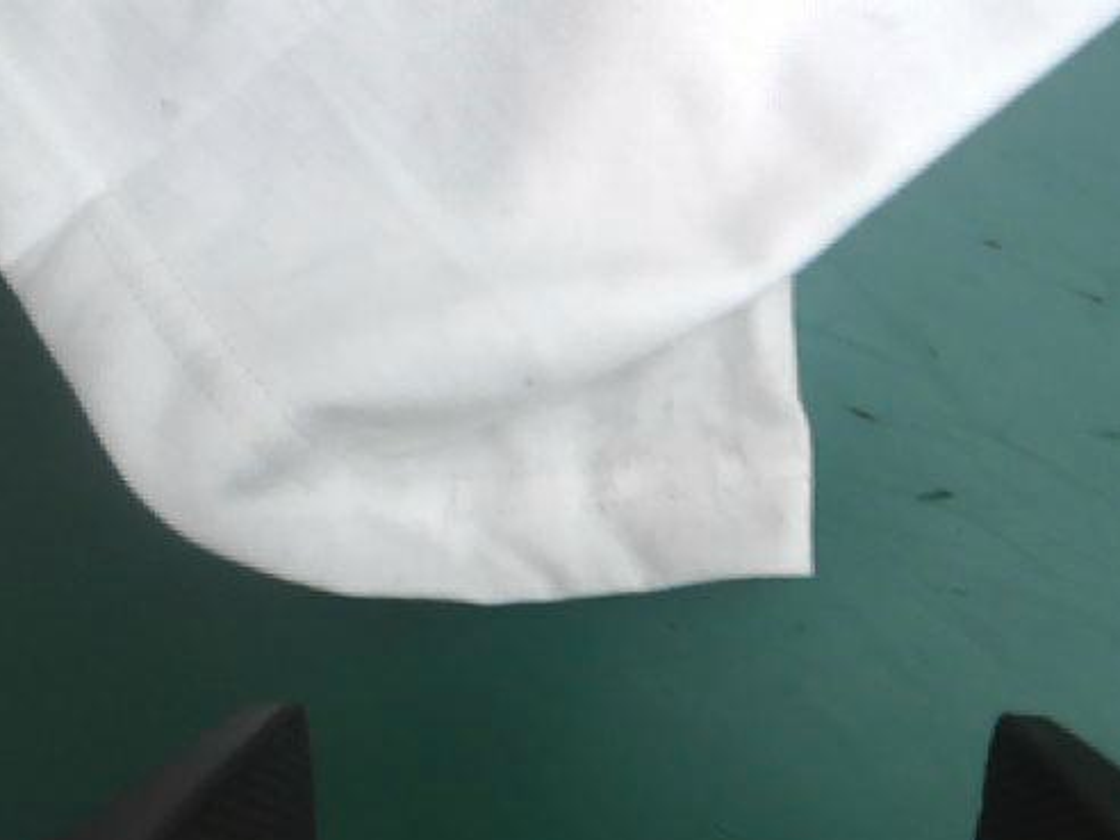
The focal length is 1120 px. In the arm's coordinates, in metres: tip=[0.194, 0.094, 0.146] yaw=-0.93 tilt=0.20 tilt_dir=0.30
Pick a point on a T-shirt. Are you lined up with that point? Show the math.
T-shirt: at (433, 276)
Where the gripper would land: (615, 613)
Error right in the picture ≈ -0.029 m
Error up in the picture ≈ 0.054 m
Picture right, in the arm's axes = (cos(yaw), sin(yaw)) = (cos(-0.93), sin(-0.93)) = (0.598, -0.802)
Picture up, in the arm's axes = (-sin(yaw), cos(yaw)) = (0.802, 0.598)
Move = error right × picture right + error up × picture up = -0.029 × (0.598, -0.802) + 0.054 × (0.802, 0.598) = (0.026, 0.056) m
Goal = tip + move = (0.194, 0.094) + (0.026, 0.056) = (0.220, 0.150) m
Distance to move = √(0.026² + 0.056²) = 0.062 m
Lined up (within 0.02 m)? 0.062 ≥ 0.02, so no
